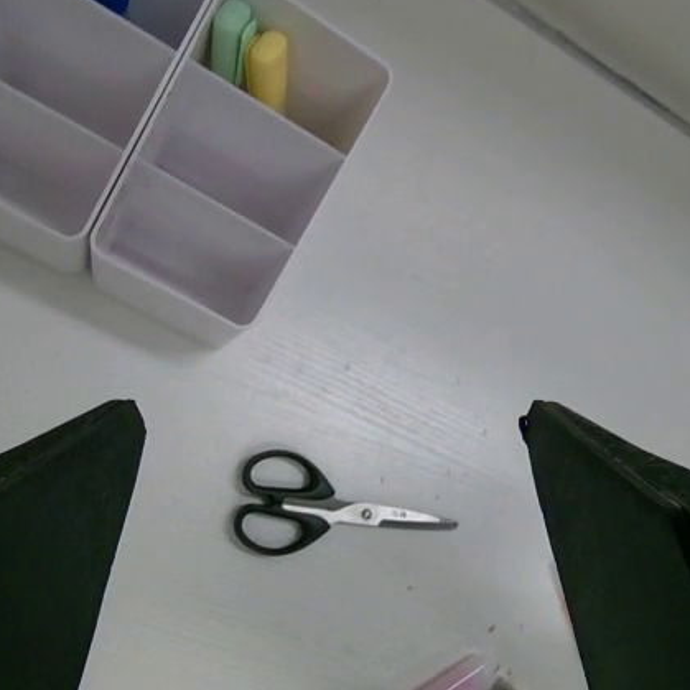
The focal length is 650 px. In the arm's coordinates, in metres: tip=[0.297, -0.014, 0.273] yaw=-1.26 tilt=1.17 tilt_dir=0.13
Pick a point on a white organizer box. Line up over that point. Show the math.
White organizer box: at (45, 86)
Where the gripper would land: (180, 469)
Offset right in the picture: about -0.094 m
Offset up in the picture: about 0.219 m
Picture right, in the arm's axes = (cos(yaw), sin(yaw)) = (cos(-1.26), sin(-1.26)) = (0.306, -0.952)
Picture up, in the arm's axes = (-sin(yaw), cos(yaw)) = (0.952, 0.306)
Move = offset right * picture right + offset up * picture up = -0.094 * (0.306, -0.952) + 0.219 * (0.952, 0.306) = (0.180, 0.157) m
Target = tip + move = (0.297, -0.014) + (0.180, 0.157) = (0.477, 0.143) m
Length of the move = sqrt(0.180^2 + 0.157^2) = 0.239 m
Lined up already (within 0.02 m)? 0.239 >= 0.02, so no
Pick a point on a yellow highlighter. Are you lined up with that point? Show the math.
Yellow highlighter: at (267, 53)
Where the gripper would land: (180, 469)
Offset right in the picture: about 0.016 m
Offset up in the picture: about 0.205 m
Picture right, in the arm's axes = (cos(yaw), sin(yaw)) = (cos(-1.26), sin(-1.26)) = (0.306, -0.952)
Picture up, in the arm's axes = (-sin(yaw), cos(yaw)) = (0.952, 0.306)
Move = offset right * picture right + offset up * picture up = 0.016 * (0.306, -0.952) + 0.205 * (0.952, 0.306) = (0.200, 0.047) m
Target = tip + move = (0.297, -0.014) + (0.200, 0.047) = (0.497, 0.033) m
Length of the move = sqrt(0.200^2 + 0.047^2) = 0.205 m
Lined up (within 0.02 m)? 0.205 >= 0.02, so no
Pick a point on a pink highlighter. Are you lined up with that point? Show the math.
Pink highlighter: at (470, 680)
Where the gripper would land: (180, 469)
Offset right in the picture: about 0.198 m
Offset up in the picture: about -0.138 m
Picture right, in the arm's axes = (cos(yaw), sin(yaw)) = (cos(-1.26), sin(-1.26)) = (0.306, -0.952)
Picture up, in the arm's axes = (-sin(yaw), cos(yaw)) = (0.952, 0.306)
Move = offset right * picture right + offset up * picture up = 0.198 * (0.306, -0.952) + (-0.138) * (0.952, 0.306) = (-0.071, -0.231) m
Target = tip + move = (0.297, -0.014) + (-0.071, -0.231) = (0.226, -0.245) m
Length of the move = sqrt((-0.071)^2 + (-0.231)^2) = 0.242 m
Lined up (within 0.02 m)? 0.242 >= 0.02, so no
